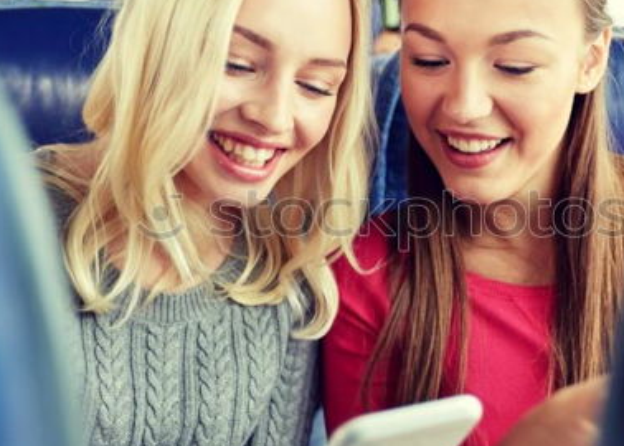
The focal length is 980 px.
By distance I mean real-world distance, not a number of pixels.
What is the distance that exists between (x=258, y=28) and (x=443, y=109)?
206mm

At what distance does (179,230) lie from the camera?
3.04ft

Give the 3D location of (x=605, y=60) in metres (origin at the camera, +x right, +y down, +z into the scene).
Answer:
(0.31, -0.17, 1.01)

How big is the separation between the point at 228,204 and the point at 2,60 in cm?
62

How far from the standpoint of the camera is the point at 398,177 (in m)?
1.19

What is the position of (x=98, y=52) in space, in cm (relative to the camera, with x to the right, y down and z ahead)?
(-30, -24, 142)

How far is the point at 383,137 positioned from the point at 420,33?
0.78 feet

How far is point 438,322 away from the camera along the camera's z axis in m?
0.96

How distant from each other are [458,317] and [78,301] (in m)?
0.36

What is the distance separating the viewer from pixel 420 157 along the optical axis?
1077 mm

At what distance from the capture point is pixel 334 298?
3.20ft

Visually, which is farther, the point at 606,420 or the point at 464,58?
the point at 464,58

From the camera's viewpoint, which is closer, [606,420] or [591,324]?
[606,420]

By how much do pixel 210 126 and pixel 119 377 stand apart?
241 mm

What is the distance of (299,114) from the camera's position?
932mm

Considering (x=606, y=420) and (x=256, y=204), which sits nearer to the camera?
(x=606, y=420)

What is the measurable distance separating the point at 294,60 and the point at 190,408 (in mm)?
336

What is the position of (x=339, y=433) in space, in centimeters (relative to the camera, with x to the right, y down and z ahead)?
(1, 11, 50)

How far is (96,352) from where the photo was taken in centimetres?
89

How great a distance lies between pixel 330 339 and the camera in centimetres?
100

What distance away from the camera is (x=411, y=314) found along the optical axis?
0.97 metres
